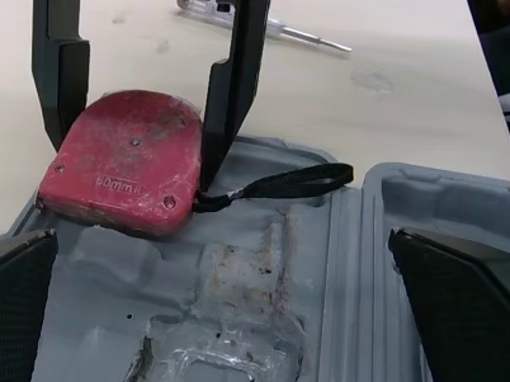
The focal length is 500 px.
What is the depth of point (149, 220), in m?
0.179
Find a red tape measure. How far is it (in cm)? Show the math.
Position in the image: (123, 168)
Edges: (59, 146), (199, 172)
Span in the image = sqrt((199 - 59)^2 + (172 - 146)^2) = 142 px
Actual span ≈ 5.5 cm
Depth = focal length * actual span / span in the image = 500 * 5.5 / 142 = 19.4 cm
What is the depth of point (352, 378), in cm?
14.6
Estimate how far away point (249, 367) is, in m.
0.160
